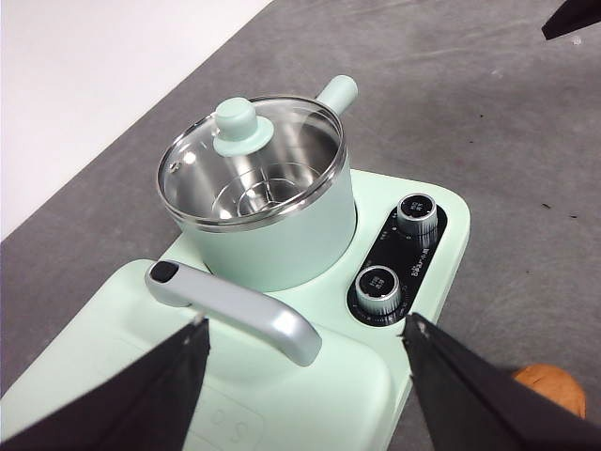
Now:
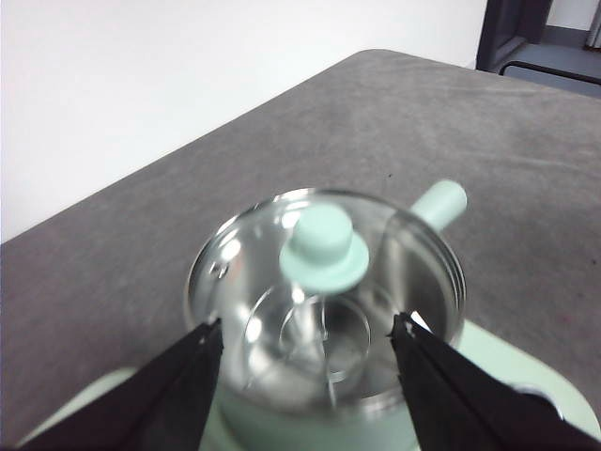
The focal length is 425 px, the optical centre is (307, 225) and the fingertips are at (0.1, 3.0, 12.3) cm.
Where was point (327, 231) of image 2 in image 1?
[236, 113]
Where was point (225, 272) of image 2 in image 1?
[181, 165]
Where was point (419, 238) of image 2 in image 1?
[313, 114]
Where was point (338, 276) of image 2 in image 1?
[254, 143]
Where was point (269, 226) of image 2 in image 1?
[211, 139]
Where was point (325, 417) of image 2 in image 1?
[264, 220]
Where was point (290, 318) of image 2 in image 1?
[244, 198]
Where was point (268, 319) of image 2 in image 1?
[233, 209]
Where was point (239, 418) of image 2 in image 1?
[218, 251]
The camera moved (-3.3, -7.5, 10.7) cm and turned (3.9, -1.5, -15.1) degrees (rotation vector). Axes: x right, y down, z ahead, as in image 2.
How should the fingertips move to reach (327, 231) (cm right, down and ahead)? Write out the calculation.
Same point in image 1: (236, 113)
Lens distortion: small
With the camera's turn undone = (236, 113) rotated by (-3.9, 1.5, 15.1) degrees = (276, 131)
Parallax in y = 131 - 231 = -100 px
Pixels from centre = 131 - 225 = -94 px
Depth = (focal length × move down - pixels from centre × move ahead) / parallax = (425 × (-7.5) - (-94) × 10.7) / (-100) = (-3187.5 - (-1005.8)) / (-100) = -2181.7 / (-100) = 21.8 cm
Right of the camera = (x - centre x) × depth / focal length = (327 - 307) × 21.8 / 425 = 1.0 cm
Down from the camera = (y - centre y) × depth / focal length = (231 - 225) × 21.8 / 425 = 0.3 cm
From the fingertips = (right, down, depth) - fingertips = (1.0, 0.3, 21.8) - (0.1, 3.0, 12.3) = (0.9, -2.7, 9.5) cm
Between the fingers? no
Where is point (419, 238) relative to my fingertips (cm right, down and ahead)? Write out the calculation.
Same point in image 1: (313, 114)
Lens distortion: small
With the camera's turn undone = (313, 114) rotated by (-3.9, 1.5, 15.1) degrees = (348, 151)
Parallax in y = 151 - 238 = -87 px
Pixels from centre = 151 - 225 = -74 px
Depth = (focal length × move down - pixels from centre × move ahead) / parallax = (425 × (-7.5) - (-74) × 10.7) / (-87) = (-3187.5 - (-791.8)) / (-87) = -2395.7 / (-87) = 27.5 cm
Right of the camera = (x - centre x) × depth / focal length = (419 - 307) × 27.5 / 425 = 7.2 cm
Down from the camera = (y - centre y) × depth / focal length = (238 - 225) × 27.5 / 425 = 0.8 cm
From the fingertips = (right, down, depth) - fingertips = (7.2, 0.8, 27.5) - (0.1, 3.0, 12.3) = (7.1, -2.2, 15.2) cm
Between the fingers? no
